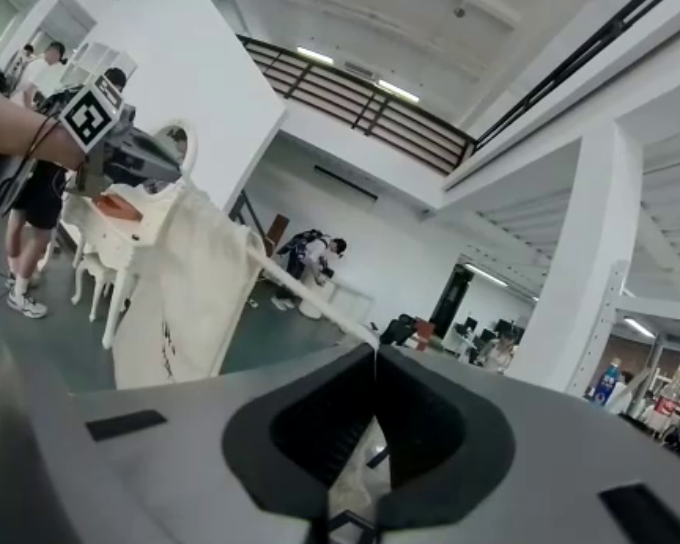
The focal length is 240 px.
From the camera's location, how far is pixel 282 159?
3960 millimetres

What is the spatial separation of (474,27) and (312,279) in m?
5.531

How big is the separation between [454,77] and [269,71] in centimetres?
402.2

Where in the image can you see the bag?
(183, 290)

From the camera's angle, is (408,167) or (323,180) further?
(323,180)

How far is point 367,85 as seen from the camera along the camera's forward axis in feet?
9.644

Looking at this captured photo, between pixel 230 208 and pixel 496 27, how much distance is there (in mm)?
5140

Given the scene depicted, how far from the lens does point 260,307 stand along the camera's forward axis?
11.352 feet

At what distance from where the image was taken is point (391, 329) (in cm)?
365.6

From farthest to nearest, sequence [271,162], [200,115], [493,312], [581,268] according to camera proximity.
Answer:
[493,312]
[271,162]
[200,115]
[581,268]

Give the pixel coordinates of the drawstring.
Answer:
(317, 304)

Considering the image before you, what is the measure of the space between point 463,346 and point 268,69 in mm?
7469

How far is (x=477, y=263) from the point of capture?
14.763 feet

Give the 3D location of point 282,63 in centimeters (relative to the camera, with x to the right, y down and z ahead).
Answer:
(-106.2, -326.8, 297.4)

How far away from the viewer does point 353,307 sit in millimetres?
4273

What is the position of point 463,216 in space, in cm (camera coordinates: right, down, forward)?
(172.1, -75.2, 298.7)

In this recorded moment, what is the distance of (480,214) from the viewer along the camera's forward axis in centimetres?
290.5

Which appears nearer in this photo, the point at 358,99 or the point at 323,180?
the point at 358,99

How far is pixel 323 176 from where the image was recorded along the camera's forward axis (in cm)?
398.7
